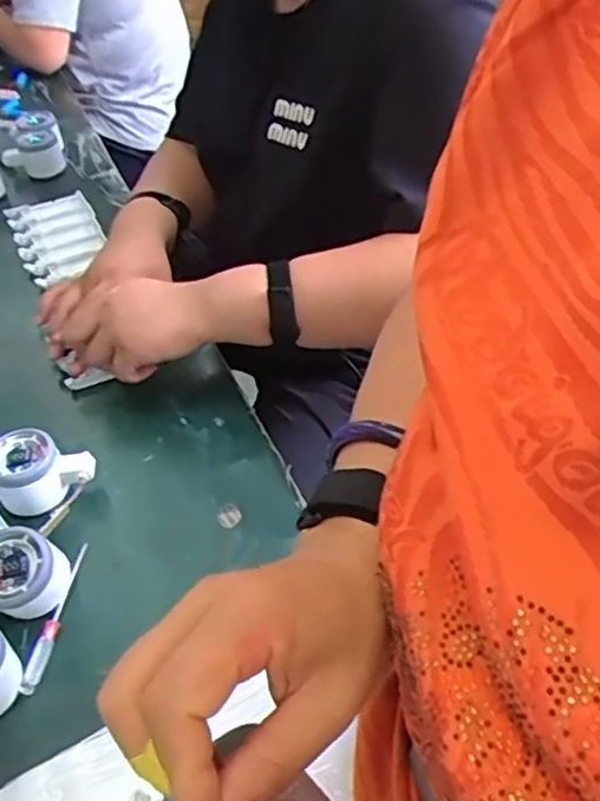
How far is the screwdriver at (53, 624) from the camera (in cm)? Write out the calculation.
Edge pixels: (85, 543), (24, 695)
Actual size parallel to the image plane ≈ 12.4 cm
Size in the image = √((85 - 24)² + (695 - 543)²) = 164 px
Focal length ≈ 720 px
Depth = focal length × actual size / size in the image = 720 × 12.4 / 164 = 54.4 cm
